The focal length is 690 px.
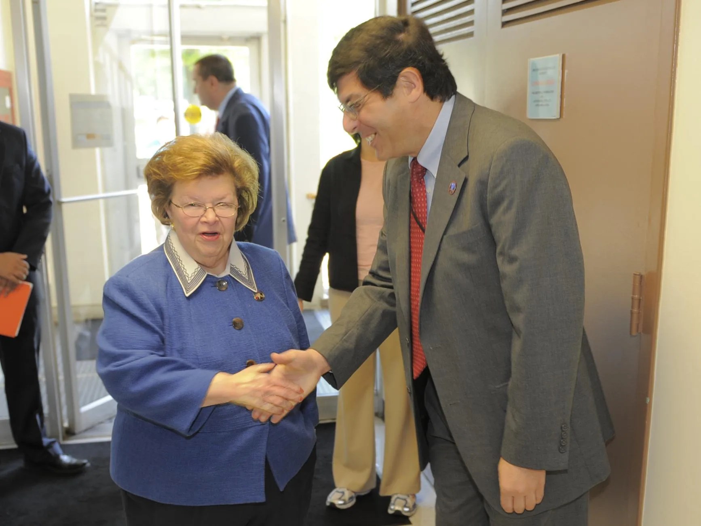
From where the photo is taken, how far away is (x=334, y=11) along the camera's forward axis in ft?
12.1

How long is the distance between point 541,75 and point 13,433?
9.32ft

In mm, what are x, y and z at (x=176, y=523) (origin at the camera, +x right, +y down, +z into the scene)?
(-370, 556, 1461)

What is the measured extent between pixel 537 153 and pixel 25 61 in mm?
2871

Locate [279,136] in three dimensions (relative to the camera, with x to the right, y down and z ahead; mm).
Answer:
(-368, -653, 3533)

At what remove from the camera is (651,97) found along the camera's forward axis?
160 centimetres

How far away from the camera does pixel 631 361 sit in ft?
5.69

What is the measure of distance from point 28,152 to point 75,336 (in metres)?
1.09

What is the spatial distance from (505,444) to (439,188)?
538mm

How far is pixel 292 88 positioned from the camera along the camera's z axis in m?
3.65

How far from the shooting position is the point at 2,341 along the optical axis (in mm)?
3168

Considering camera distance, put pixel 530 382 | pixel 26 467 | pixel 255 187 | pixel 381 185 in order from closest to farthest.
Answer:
pixel 530 382
pixel 255 187
pixel 381 185
pixel 26 467

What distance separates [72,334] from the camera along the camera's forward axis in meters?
3.62

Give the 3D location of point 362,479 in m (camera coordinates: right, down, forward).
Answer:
(0.05, 0.93, 2.94)

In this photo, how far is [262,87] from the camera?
11.7 feet

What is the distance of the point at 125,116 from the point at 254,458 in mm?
2691

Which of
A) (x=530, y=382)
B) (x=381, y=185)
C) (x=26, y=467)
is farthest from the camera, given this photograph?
(x=26, y=467)

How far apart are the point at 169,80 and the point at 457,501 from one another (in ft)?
9.09

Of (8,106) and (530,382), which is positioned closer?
(530,382)

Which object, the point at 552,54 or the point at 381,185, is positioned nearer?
the point at 552,54

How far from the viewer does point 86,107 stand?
3523 mm

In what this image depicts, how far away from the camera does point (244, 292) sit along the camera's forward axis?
5.17 ft

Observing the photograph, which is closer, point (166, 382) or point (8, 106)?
point (166, 382)
